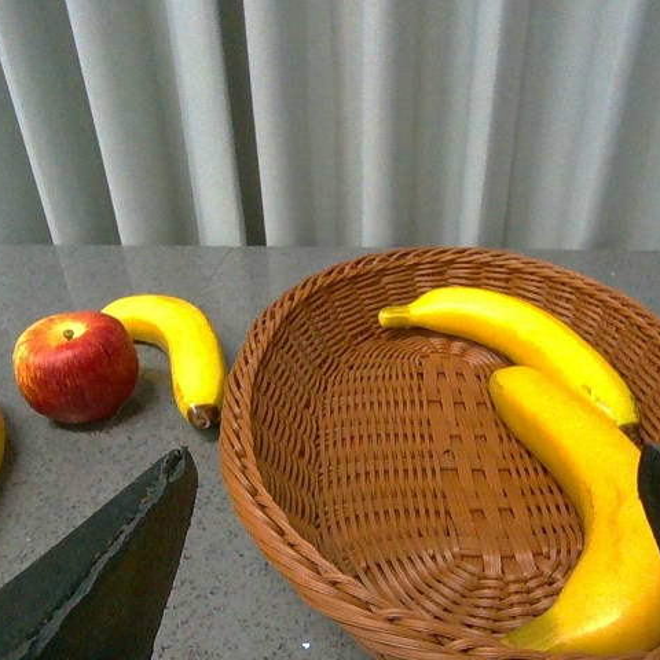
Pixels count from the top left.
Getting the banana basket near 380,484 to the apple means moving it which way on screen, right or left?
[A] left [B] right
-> A
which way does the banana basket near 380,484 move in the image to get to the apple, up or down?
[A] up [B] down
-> A
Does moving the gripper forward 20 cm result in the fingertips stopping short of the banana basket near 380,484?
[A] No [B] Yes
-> A
